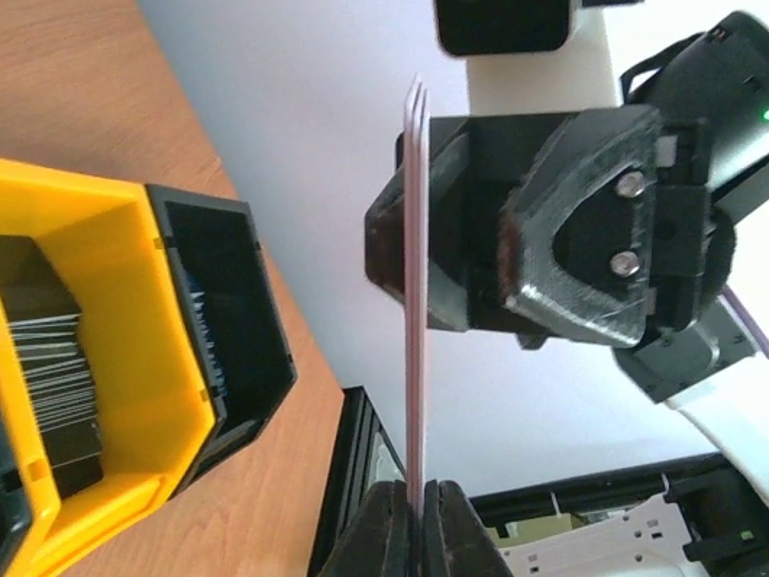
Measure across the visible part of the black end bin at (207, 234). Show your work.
Physical span ≈ 18.0 cm
Edges: (213, 197), (237, 450)
Span in pixels = √((237 − 213)² + (450 − 197)²) = 254 px
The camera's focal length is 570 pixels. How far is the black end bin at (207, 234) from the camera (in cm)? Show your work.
Depth = focal length × physical span ÷ span in pixels = 570 × 18.0 ÷ 254 = 40.4 cm
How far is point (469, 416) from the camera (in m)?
0.811
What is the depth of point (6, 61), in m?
0.341
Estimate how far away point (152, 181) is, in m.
0.453
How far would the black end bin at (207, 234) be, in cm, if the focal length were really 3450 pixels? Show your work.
Depth = focal length × physical span ÷ span in pixels = 3450 × 18.0 ÷ 254 = 244.5 cm
